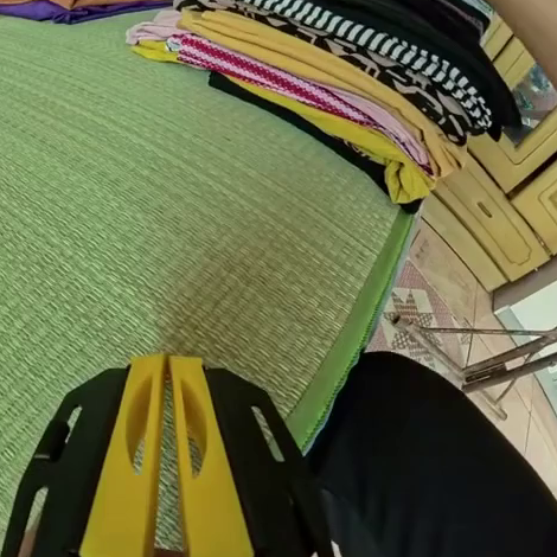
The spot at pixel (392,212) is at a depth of 26.7 cm.
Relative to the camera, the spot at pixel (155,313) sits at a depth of 14.0 cm.
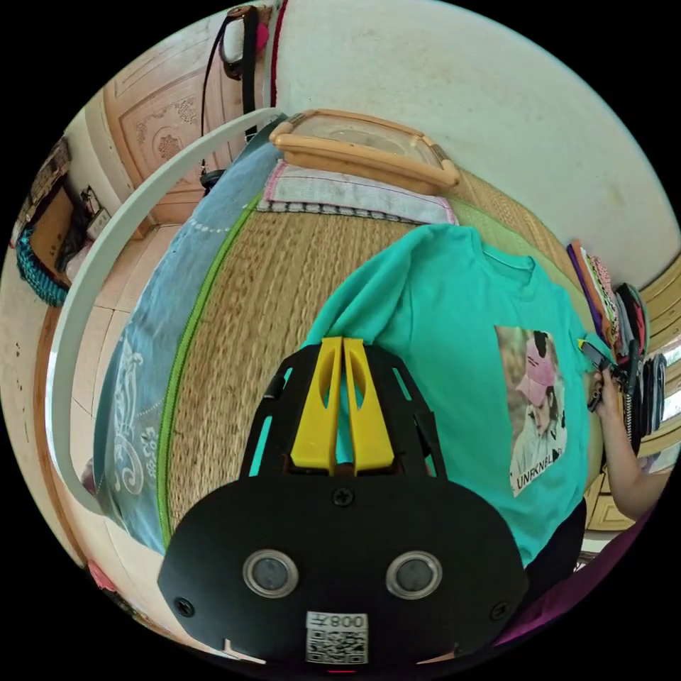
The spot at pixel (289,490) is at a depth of 4.8 cm.
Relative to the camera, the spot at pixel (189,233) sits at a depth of 25.9 cm.
